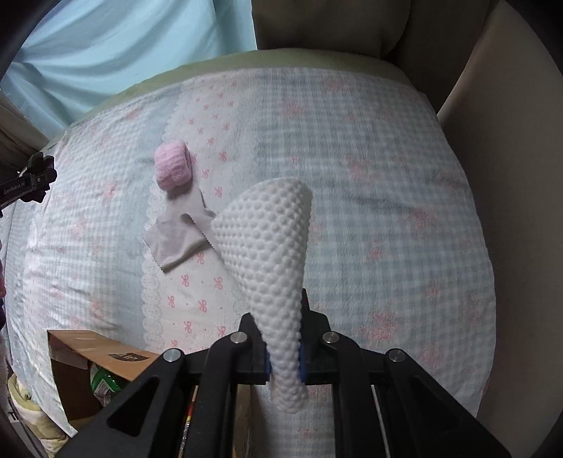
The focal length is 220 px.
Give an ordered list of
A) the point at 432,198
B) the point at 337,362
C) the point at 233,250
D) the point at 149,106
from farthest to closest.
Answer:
the point at 149,106
the point at 432,198
the point at 233,250
the point at 337,362

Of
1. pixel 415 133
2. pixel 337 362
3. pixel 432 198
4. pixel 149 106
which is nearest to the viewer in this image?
pixel 337 362

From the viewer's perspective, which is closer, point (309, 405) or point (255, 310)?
point (255, 310)

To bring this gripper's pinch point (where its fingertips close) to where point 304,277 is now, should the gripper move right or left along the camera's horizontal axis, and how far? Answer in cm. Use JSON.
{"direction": "right", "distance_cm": 2.8}

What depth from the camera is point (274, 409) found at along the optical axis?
215 mm

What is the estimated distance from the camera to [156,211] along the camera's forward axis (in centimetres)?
29.3

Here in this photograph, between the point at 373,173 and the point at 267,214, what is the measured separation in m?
0.254

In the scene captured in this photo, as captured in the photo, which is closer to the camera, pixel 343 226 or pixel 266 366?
pixel 266 366

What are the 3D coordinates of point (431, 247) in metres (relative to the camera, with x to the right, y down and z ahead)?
(0.210, 0.009, 0.249)

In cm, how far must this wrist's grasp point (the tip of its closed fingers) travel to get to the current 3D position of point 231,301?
14.5

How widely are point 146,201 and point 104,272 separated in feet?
0.481

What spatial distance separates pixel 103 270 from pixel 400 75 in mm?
767

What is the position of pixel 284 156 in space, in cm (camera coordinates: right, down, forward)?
(0.5, -12.1, 29.8)

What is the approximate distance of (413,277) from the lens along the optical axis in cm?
24.2

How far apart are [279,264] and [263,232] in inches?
0.56

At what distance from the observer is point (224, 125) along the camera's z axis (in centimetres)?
32.1

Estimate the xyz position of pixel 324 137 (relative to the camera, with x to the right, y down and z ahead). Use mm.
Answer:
(67, -159, 302)

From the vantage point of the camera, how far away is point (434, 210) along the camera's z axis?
26.1cm

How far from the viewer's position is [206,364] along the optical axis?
2.53 inches

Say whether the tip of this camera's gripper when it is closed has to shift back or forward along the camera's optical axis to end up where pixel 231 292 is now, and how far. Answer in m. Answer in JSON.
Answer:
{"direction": "forward", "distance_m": 0.128}

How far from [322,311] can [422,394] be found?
0.655 feet

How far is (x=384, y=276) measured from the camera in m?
0.247

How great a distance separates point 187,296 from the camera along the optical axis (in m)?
0.260

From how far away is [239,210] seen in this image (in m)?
0.092

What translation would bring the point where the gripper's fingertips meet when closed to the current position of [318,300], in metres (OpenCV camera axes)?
(0.044, 0.035, 0.118)

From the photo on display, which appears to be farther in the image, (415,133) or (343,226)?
(415,133)

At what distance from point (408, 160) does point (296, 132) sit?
185 millimetres
